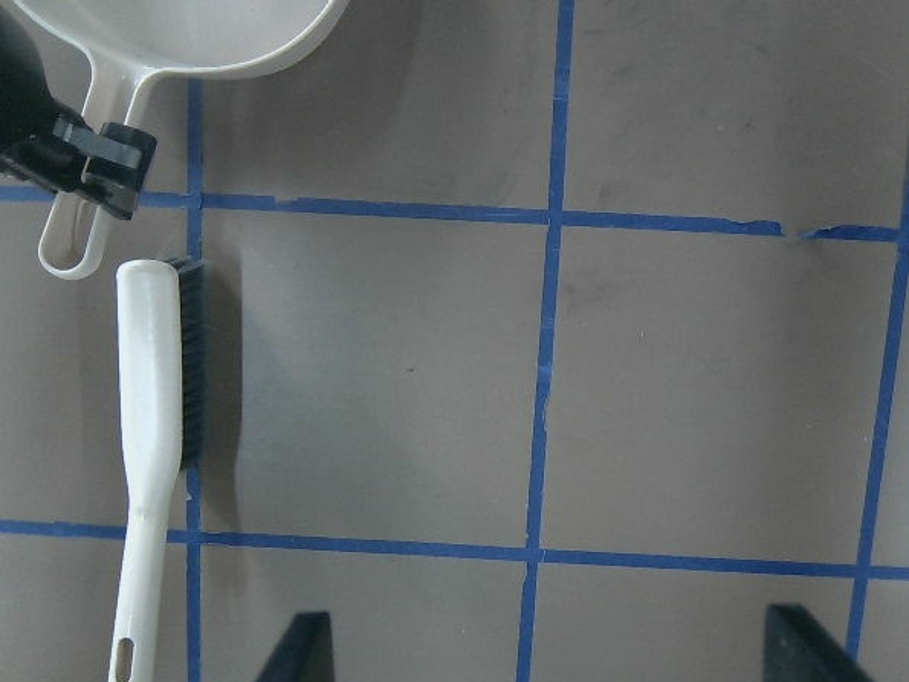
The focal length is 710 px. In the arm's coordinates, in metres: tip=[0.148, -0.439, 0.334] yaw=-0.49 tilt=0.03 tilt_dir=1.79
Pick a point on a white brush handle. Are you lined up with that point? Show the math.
White brush handle: at (150, 381)
Going straight down, the gripper lands at: (520, 415)
Offset right in the picture ~ -0.231 m
Offset up in the picture ~ 0.033 m
Picture right, in the arm's axes = (cos(yaw), sin(yaw)) = (cos(-0.49), sin(-0.49)) = (0.882, -0.471)
Picture up, in the arm's axes = (-sin(yaw), cos(yaw)) = (0.471, 0.882)
Move = offset right * picture right + offset up * picture up = -0.231 * (0.882, -0.471) + 0.033 * (0.471, 0.882) = (-0.188, 0.138) m
New position = tip + move = (0.148, -0.439) + (-0.188, 0.138) = (-0.040, -0.301) m
Distance to move = sqrt((-0.188)**2 + 0.138**2) = 0.233 m
Lined up (within 0.02 m)? 0.233 >= 0.02, so no
